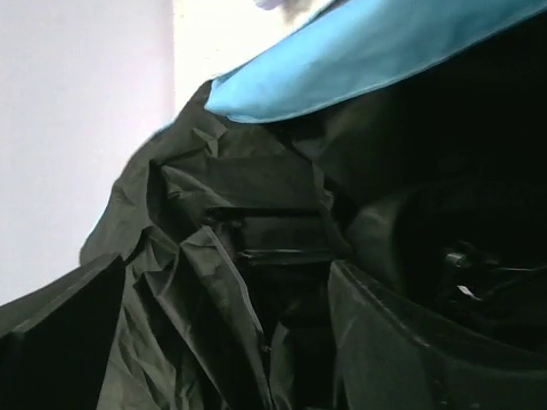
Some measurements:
The distance between the camera and the surface at column 339, row 345 comes out to 13.8 centimeters.
Measured point to point, the surface at column 19, row 335 and the surface at column 388, row 342 are 7.2 centimeters apart.
The real-world distance between the surface at column 50, row 239 and the surface at column 339, row 345 is approximately 51.0 centimeters.
